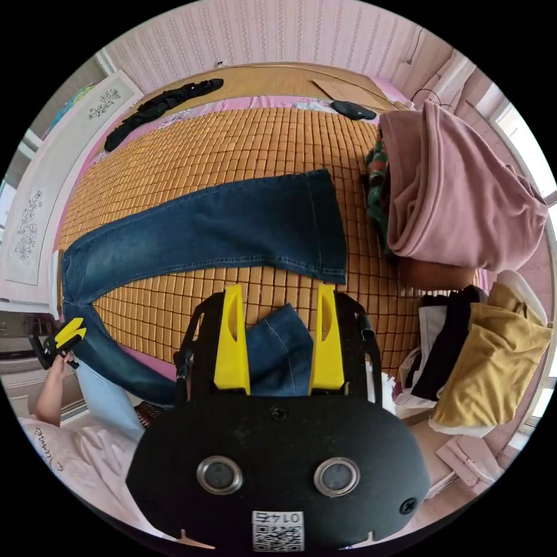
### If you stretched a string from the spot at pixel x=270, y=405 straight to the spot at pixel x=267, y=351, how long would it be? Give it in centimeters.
24.7 cm or so.

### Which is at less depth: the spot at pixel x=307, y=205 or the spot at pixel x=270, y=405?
The spot at pixel x=270, y=405 is the nearer one.

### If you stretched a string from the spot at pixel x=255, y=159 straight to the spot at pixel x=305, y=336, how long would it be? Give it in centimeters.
About 42.1 cm.

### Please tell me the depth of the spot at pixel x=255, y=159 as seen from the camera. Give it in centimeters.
34.7 cm.

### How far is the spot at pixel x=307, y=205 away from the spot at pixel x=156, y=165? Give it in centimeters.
They're about 50.7 cm apart.

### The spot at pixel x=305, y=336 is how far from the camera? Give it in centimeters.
I'd estimate 28.0 cm.

